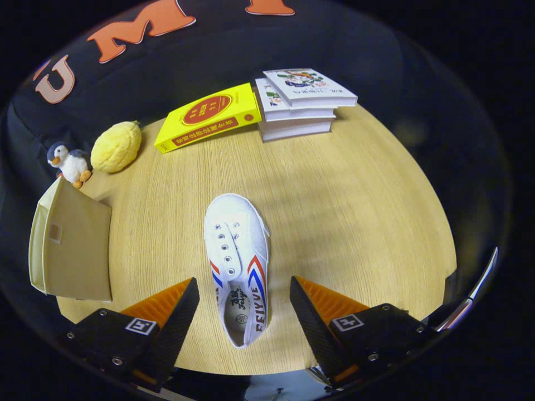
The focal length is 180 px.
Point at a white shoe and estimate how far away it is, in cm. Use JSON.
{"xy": [238, 262], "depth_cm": 20.4}
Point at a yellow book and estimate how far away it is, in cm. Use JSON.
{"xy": [208, 117], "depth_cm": 35.7}
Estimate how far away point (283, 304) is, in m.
0.210
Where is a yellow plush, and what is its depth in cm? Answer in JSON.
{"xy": [117, 146], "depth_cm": 36.6}
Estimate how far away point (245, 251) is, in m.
0.211
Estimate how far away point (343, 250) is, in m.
0.224
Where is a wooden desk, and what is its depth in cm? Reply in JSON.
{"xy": [336, 211], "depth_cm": 25.3}
